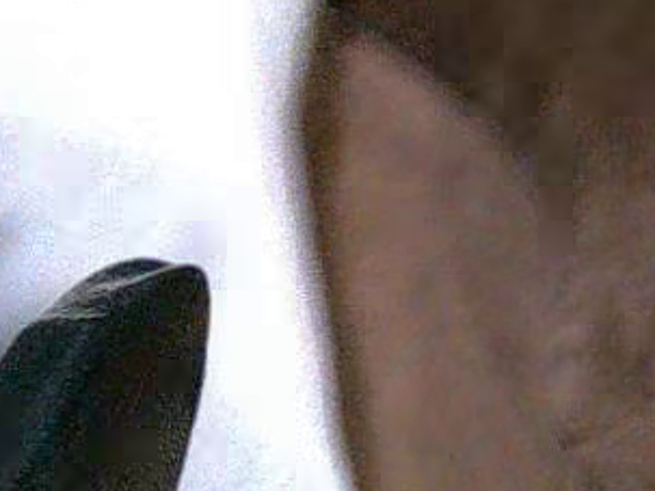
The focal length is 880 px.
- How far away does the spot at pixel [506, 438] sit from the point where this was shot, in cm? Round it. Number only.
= 46
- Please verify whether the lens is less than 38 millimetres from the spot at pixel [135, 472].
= no
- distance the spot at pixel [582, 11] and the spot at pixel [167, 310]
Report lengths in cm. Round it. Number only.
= 44
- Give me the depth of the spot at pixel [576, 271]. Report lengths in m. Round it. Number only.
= 0.44
